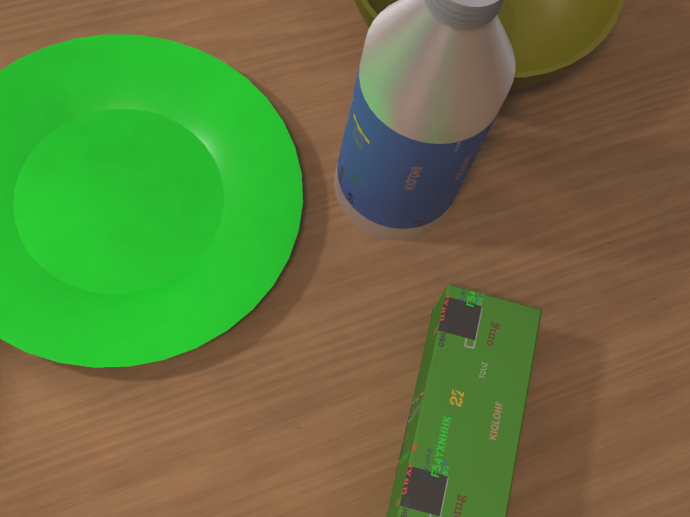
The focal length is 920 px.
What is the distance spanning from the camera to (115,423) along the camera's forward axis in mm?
427

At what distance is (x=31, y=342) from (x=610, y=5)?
1.129 feet

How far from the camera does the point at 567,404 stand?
1.496ft

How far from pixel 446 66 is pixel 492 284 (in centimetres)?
15.4

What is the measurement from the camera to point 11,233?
0.451 meters

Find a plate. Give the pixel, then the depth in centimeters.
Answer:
(137, 200), 46.7 centimeters

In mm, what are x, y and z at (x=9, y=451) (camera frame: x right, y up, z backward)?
(-152, -87, -417)

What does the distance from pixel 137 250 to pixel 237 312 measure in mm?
62

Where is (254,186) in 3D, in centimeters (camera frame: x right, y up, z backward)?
(-4.7, 3.7, -47.0)

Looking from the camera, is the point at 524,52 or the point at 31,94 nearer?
the point at 31,94

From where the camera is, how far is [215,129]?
48.3 centimetres

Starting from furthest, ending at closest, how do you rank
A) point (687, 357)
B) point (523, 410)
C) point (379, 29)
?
point (687, 357)
point (523, 410)
point (379, 29)

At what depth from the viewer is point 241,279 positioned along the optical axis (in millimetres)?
448

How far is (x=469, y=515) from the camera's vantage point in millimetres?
392

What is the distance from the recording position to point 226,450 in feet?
1.405

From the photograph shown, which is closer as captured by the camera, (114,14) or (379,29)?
(379,29)

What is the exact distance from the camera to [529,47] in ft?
1.736

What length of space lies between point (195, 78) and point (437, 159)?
0.520 ft
